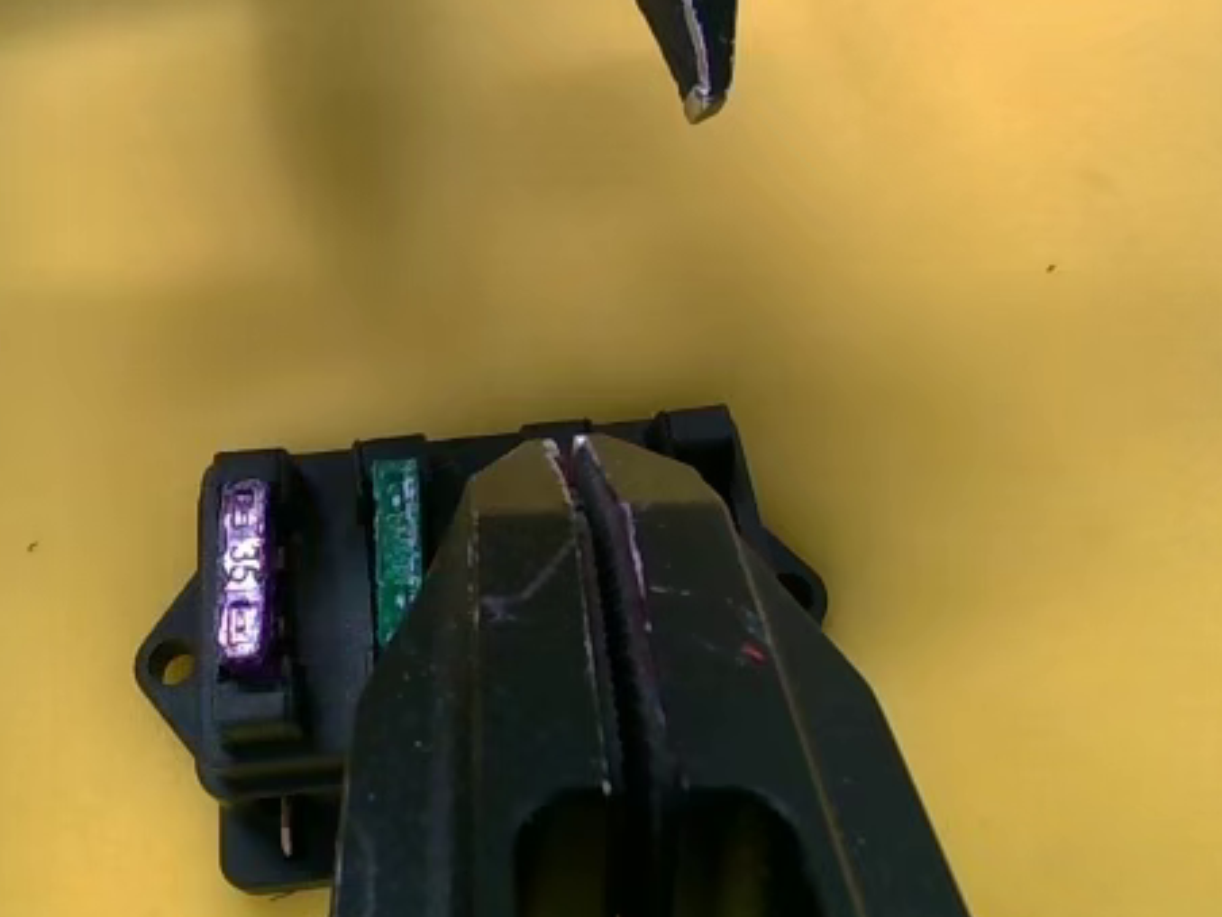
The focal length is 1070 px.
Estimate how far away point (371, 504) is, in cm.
12.1
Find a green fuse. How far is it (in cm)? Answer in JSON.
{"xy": [396, 477], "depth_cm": 12.1}
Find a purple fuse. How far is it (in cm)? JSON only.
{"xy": [244, 509], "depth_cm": 11.9}
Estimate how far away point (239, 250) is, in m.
0.155
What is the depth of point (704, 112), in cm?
10.0
